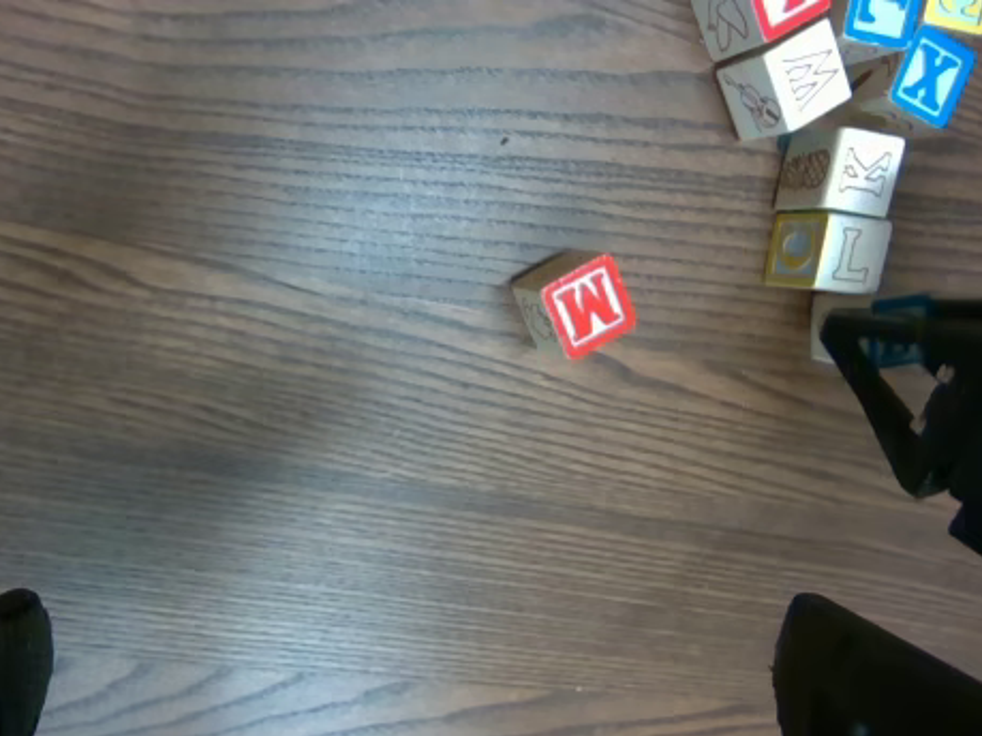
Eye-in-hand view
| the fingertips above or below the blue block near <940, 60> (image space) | Below |
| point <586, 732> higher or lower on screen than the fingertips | Lower |
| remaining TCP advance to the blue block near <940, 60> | 22 centimeters |
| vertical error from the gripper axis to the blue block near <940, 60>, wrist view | Up by 7 centimeters |
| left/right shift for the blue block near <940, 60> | Right by 20 centimeters |
